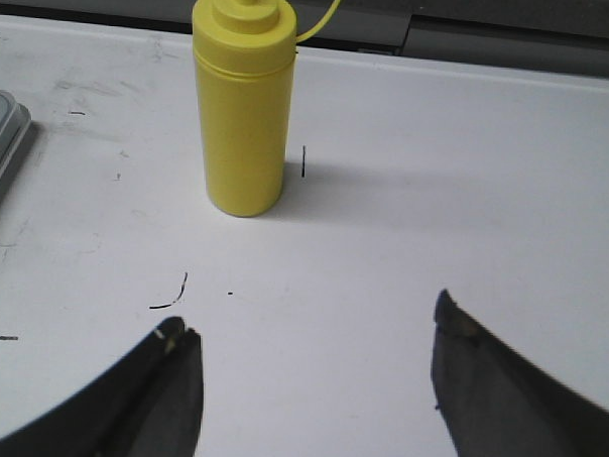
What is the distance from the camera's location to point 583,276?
407 millimetres

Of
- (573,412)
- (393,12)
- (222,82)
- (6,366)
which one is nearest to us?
(573,412)

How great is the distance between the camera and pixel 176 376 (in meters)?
0.098

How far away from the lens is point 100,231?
0.382 metres

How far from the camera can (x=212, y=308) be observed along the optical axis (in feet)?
1.170

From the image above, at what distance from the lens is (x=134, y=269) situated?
0.367 m

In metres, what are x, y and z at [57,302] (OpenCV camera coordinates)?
(-0.170, 0.051, 0.347)

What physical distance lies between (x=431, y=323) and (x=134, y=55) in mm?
383

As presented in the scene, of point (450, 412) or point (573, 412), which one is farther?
point (450, 412)

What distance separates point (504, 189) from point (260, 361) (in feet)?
0.888

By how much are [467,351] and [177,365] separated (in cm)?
5.5

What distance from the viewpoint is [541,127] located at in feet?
1.657

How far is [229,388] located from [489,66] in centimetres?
44.6

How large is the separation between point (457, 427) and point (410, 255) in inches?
12.04

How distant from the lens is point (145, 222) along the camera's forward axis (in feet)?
1.282

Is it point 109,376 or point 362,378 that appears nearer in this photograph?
point 109,376

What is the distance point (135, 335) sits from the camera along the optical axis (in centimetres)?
34.0

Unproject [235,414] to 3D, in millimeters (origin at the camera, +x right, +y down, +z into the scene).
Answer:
(-44, 117, 319)

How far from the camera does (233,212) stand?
397mm

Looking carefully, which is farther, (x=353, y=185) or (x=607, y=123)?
(x=607, y=123)

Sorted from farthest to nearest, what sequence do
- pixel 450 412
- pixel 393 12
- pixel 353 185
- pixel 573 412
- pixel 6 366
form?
1. pixel 393 12
2. pixel 353 185
3. pixel 6 366
4. pixel 450 412
5. pixel 573 412

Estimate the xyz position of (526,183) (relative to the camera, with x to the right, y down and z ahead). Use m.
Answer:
(0.205, -0.042, 0.459)

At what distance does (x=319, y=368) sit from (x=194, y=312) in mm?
96
